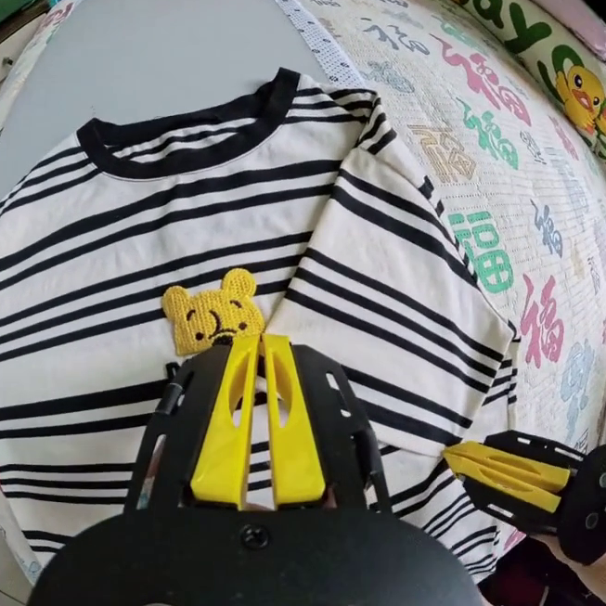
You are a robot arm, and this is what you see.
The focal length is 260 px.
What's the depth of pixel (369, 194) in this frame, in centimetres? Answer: 18.2
